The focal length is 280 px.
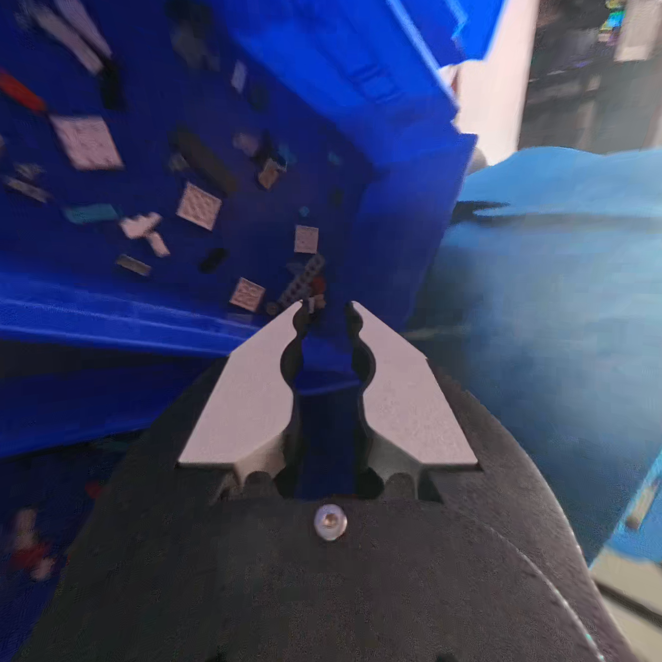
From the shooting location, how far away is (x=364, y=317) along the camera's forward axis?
0.392ft

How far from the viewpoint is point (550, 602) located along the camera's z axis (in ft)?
0.14

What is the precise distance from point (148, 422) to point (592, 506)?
0.33 meters

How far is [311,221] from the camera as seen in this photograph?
26.5cm

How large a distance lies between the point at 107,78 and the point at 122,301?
128 millimetres

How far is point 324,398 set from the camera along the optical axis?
0.906ft

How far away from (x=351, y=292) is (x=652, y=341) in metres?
0.21

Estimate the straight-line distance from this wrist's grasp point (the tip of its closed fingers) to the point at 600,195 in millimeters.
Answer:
205

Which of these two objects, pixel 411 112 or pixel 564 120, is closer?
pixel 411 112

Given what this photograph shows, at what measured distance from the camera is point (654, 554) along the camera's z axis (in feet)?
1.09

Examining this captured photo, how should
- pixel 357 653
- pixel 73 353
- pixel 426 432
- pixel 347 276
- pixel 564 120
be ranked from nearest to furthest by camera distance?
pixel 357 653, pixel 426 432, pixel 73 353, pixel 347 276, pixel 564 120

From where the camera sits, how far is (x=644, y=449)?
0.558 feet

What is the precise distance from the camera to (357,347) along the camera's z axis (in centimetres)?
10.5

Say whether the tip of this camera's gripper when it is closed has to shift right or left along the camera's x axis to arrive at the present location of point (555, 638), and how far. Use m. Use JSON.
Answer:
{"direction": "right", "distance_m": 0.033}

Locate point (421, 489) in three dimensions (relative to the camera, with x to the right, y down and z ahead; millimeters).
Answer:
(21, 37, 65)

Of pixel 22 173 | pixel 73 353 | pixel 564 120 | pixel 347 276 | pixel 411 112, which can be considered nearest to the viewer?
pixel 22 173

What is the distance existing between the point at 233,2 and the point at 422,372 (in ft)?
0.77

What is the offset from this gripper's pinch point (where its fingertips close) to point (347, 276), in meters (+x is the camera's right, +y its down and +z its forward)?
(0.019, -0.043, 0.139)

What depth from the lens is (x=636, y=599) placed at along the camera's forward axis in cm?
384.7

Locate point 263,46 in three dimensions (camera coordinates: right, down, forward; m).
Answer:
(-0.046, -0.193, 0.189)

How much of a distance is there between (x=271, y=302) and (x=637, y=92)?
204.3 cm

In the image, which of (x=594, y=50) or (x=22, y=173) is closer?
(x=22, y=173)

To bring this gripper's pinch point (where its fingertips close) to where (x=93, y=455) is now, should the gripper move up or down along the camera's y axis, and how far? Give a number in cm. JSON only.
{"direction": "down", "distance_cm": 11.3}

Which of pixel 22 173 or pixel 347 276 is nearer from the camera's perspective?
pixel 22 173

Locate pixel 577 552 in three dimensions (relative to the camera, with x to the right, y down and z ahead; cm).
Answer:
(4.5, 4.1, 5.1)

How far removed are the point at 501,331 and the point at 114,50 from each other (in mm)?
308

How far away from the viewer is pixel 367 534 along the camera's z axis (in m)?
0.05
